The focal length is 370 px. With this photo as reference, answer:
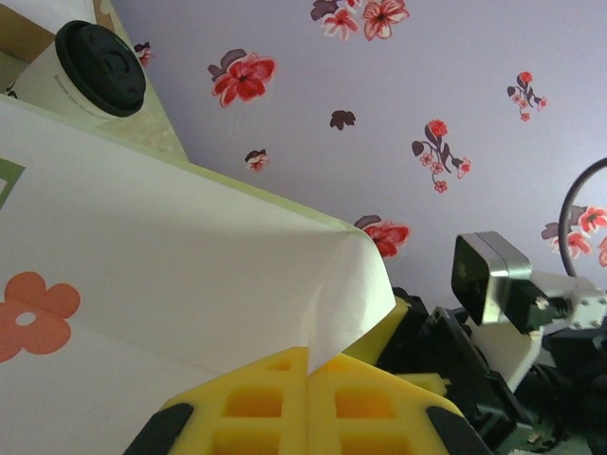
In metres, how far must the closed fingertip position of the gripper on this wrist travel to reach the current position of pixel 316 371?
0.019

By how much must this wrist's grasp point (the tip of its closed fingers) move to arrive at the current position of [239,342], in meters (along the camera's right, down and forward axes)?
(-0.023, 0.009, 0.030)

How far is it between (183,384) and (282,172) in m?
0.556

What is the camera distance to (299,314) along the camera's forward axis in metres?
0.118

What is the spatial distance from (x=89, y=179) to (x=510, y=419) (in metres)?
0.215

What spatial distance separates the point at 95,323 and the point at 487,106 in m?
0.604

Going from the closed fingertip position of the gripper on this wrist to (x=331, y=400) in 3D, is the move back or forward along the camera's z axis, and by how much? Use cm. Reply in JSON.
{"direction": "back", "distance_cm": 2.9}

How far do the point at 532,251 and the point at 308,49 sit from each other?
0.496m

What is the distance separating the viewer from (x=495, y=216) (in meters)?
0.614

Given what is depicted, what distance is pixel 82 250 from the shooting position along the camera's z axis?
132mm

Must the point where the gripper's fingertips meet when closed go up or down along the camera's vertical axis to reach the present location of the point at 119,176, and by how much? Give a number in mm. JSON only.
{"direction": "up", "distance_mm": 47}

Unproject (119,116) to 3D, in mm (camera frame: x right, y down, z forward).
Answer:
(-175, -106, 352)

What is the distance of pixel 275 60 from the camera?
1.997 feet

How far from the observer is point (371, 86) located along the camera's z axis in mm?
593

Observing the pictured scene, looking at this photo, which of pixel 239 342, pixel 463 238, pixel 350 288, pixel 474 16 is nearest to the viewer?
pixel 350 288

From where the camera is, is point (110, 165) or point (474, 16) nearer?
point (110, 165)

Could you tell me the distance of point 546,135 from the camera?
563 mm

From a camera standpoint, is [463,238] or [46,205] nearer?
[46,205]

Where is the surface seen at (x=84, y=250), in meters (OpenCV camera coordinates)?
(-0.078, 0.008, 0.132)

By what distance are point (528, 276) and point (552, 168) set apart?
1.605 ft

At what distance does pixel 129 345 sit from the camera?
13.3cm

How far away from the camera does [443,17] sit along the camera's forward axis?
0.546 metres

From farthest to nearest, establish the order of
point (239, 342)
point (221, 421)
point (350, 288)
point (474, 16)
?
point (474, 16)
point (239, 342)
point (350, 288)
point (221, 421)

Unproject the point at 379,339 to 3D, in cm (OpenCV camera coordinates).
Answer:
(5.2, 7.6, 25.2)

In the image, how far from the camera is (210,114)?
656mm

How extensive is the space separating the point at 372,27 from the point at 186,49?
31.2 cm

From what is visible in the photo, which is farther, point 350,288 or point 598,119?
point 598,119
